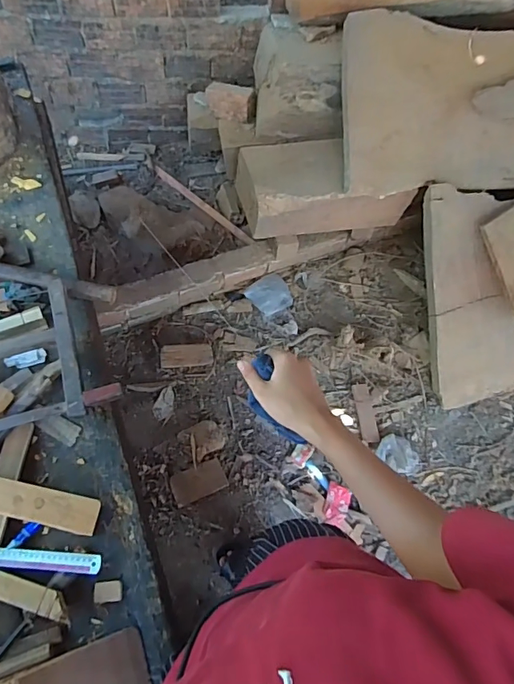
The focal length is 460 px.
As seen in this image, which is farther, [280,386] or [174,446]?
[174,446]

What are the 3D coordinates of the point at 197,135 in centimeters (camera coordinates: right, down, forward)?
(-24.7, -84.1, 184.7)

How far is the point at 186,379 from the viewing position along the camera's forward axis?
1.581 metres

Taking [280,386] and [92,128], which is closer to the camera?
[280,386]

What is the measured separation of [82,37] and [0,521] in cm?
165.3

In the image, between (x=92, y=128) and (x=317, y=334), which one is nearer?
(x=317, y=334)

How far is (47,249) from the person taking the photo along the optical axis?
1042mm

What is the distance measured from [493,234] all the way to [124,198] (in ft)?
4.307

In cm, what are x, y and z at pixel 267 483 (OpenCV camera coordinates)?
(3.0, 45.4, 148.5)

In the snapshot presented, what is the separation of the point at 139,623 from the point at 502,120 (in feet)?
5.603

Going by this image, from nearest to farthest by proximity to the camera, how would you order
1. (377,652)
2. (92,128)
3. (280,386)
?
(377,652)
(280,386)
(92,128)

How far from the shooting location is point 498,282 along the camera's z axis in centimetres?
151.9

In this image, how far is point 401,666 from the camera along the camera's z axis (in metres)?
0.231

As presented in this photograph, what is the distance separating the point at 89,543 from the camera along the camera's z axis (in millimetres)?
793

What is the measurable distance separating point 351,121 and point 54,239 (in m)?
0.987

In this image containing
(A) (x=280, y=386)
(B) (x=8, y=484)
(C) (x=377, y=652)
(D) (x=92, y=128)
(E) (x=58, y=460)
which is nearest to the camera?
(C) (x=377, y=652)

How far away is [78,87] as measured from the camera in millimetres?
1770

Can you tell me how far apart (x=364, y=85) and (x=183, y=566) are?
1566 millimetres

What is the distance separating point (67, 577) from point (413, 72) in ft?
5.386

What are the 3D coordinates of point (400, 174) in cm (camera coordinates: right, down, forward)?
(45.9, -54.1, 151.7)

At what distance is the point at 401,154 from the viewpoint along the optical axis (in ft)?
4.944

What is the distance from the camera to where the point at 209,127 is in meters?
1.769

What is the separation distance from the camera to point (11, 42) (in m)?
1.580
